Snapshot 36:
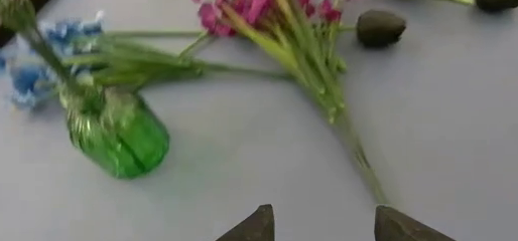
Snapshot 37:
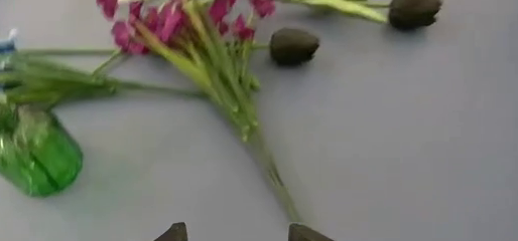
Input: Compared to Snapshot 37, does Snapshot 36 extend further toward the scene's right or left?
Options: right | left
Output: left
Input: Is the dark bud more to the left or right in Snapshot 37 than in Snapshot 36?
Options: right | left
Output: left
